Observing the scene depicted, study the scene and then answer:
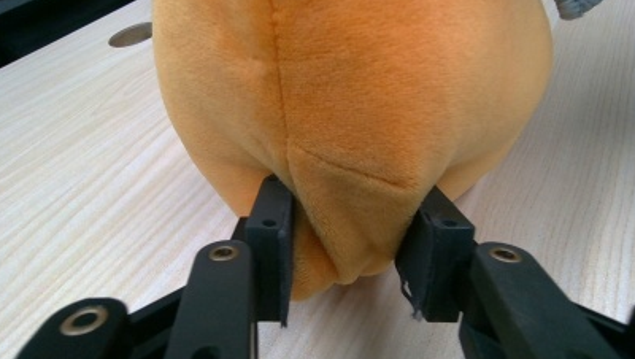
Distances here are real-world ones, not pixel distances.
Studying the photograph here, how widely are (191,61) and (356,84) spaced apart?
0.038 metres

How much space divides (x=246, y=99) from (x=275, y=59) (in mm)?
11

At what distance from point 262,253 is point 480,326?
4.6 centimetres

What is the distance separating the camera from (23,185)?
0.195 m

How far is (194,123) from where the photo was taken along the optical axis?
0.090 m

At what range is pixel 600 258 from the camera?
0.123m

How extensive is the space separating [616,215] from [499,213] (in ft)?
0.139

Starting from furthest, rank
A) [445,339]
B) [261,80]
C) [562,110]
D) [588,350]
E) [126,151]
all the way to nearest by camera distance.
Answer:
1. [126,151]
2. [562,110]
3. [445,339]
4. [261,80]
5. [588,350]

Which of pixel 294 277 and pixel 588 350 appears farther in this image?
pixel 294 277

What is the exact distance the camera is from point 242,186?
10.1cm

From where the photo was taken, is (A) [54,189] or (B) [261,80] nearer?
(B) [261,80]

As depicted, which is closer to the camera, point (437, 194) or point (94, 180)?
point (437, 194)

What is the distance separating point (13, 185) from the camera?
0.197m

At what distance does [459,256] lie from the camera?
0.237ft

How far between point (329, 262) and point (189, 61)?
6.0 centimetres

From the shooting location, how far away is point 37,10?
108.7 centimetres

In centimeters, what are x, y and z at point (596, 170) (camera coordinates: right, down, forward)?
(12.1, -0.4, 14.9)

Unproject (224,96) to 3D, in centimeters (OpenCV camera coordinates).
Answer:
(-2.1, -1.9, 7.7)

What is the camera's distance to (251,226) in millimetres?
73

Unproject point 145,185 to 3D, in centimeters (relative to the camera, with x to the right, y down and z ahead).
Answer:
(-9.1, 0.3, 18.1)

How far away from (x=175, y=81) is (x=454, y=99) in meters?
0.067

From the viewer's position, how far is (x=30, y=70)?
0.304 m

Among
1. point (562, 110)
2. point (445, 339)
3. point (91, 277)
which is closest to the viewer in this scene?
point (445, 339)
